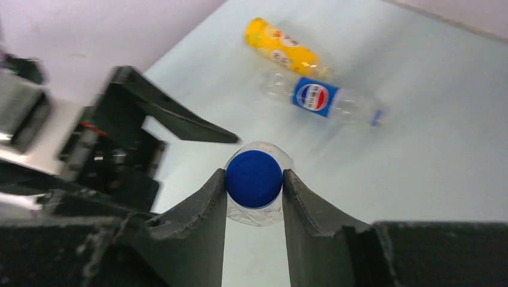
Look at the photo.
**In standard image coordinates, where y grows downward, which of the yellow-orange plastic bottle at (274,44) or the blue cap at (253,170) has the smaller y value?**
The yellow-orange plastic bottle

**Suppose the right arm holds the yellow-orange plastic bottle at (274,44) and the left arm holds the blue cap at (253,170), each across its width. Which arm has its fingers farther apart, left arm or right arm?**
Right arm

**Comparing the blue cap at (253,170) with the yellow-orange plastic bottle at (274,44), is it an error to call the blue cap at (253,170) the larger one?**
Yes

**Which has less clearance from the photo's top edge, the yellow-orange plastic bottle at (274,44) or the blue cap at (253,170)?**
The yellow-orange plastic bottle

